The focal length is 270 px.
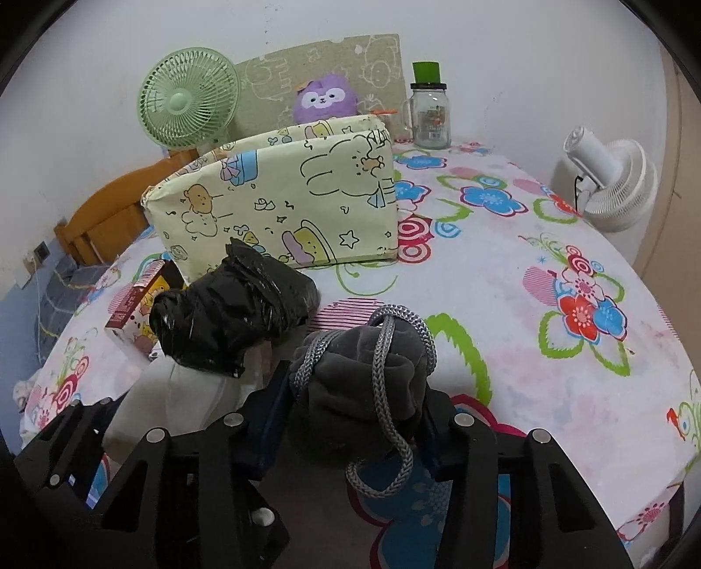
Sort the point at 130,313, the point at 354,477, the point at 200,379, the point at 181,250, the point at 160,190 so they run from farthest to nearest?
the point at 181,250
the point at 160,190
the point at 130,313
the point at 200,379
the point at 354,477

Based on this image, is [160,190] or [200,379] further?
[160,190]

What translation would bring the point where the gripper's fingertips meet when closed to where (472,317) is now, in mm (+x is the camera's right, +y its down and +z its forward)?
(74, -26, 22)

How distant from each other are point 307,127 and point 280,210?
0.155m

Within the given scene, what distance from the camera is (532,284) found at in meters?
0.162

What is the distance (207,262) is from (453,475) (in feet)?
0.719

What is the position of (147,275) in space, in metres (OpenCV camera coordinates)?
(-0.145, -0.017, 0.155)

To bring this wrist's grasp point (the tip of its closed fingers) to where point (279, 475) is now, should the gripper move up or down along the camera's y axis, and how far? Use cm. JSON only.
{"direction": "down", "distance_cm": 4.4}

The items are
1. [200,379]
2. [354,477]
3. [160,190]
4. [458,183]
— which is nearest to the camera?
[354,477]

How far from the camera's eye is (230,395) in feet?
0.351

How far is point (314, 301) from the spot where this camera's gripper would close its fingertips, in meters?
0.063

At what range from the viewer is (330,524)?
0.272ft

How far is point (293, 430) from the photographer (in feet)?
0.386

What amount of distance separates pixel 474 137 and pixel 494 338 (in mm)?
633

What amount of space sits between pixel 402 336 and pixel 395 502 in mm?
72

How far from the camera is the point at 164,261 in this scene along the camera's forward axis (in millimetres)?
169

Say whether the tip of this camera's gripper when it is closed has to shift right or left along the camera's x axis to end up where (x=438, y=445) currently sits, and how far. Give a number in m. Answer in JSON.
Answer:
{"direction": "right", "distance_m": 0.025}

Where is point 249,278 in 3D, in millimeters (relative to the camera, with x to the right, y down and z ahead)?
(-46, -10, 120)

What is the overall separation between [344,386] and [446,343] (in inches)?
3.18

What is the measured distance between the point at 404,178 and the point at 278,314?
29.5cm

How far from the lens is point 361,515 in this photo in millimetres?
85

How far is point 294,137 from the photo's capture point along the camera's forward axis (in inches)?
10.24

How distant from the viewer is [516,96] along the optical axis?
435 millimetres

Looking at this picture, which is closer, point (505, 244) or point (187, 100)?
point (505, 244)

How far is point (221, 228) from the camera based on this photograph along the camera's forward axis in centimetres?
18.1

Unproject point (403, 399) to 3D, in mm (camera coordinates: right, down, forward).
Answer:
(17, 30, 76)

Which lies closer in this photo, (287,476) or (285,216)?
(287,476)
